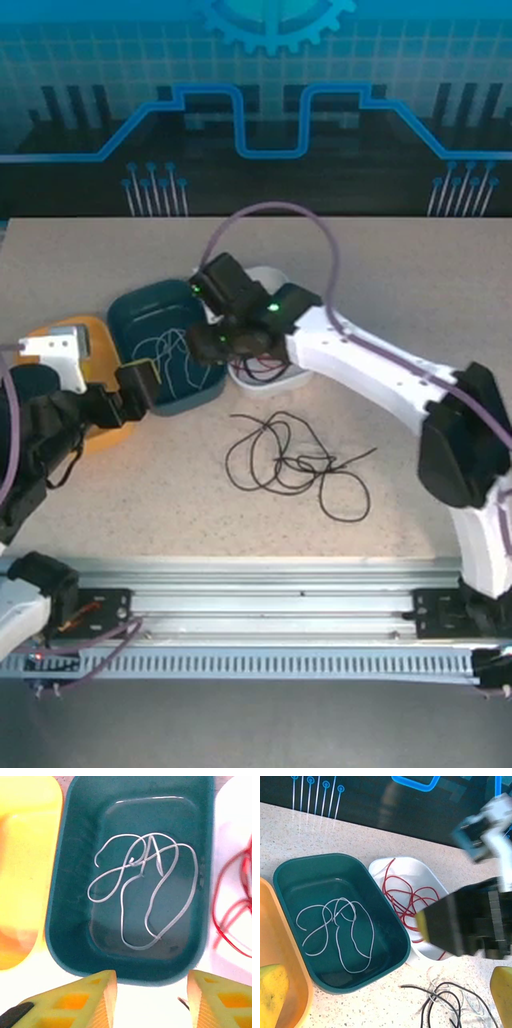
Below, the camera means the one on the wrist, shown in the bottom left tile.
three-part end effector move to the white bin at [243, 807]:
0.105 meters to the right, 0.068 meters up, 0.190 meters forward
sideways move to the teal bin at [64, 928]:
0.097 meters to the left
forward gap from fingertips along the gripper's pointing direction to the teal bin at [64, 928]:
0.126 meters
